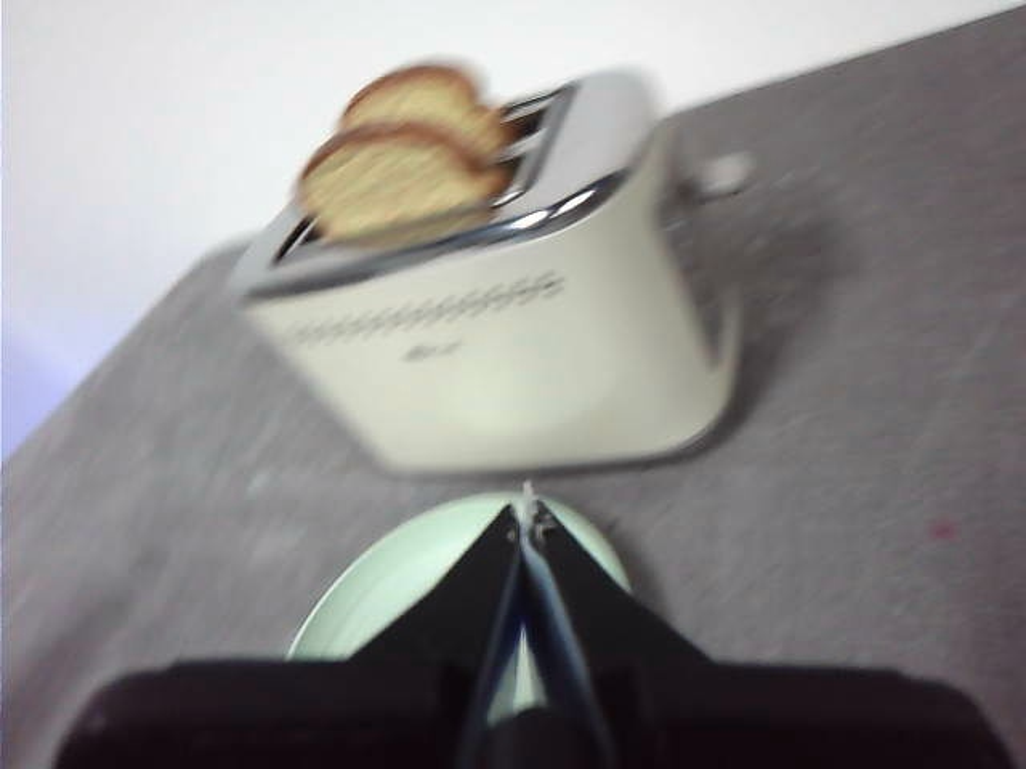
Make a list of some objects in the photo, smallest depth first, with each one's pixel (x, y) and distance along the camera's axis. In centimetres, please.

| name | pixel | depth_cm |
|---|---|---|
| bread slice | [366, 180] | 34.3 |
| cream toaster | [561, 326] | 34.5 |
| bread slice | [446, 98] | 38.1 |
| light green plate | [399, 569] | 42.5 |

